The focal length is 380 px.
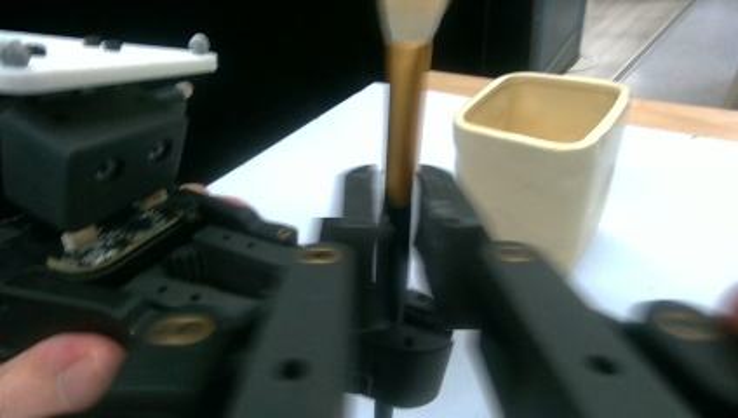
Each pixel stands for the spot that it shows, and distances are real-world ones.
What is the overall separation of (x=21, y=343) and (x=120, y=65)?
7.9 centimetres

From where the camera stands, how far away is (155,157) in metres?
0.128

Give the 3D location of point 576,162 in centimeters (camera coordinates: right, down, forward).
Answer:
(10.6, -2.3, 19.1)

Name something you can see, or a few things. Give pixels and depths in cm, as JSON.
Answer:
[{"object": "cup", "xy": [540, 157], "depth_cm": 19.7}]

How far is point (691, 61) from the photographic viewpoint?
1.828 metres

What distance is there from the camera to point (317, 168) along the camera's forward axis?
1.422 ft

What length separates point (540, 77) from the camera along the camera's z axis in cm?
25.1

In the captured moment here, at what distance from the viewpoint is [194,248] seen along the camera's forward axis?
0.132 meters

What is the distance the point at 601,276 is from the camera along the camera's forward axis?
255 mm

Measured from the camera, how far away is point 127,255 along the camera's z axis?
0.375 feet

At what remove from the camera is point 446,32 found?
4.260ft

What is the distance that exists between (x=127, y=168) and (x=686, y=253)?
12.81 inches

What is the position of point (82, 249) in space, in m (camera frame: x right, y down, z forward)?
(-0.085, 0.012, 0.112)

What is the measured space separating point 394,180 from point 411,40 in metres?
0.035

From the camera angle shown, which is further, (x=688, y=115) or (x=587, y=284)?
(x=688, y=115)

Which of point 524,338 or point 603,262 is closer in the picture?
point 524,338

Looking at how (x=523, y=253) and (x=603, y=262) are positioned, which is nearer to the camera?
(x=523, y=253)

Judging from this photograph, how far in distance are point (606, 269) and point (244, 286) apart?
0.799 ft
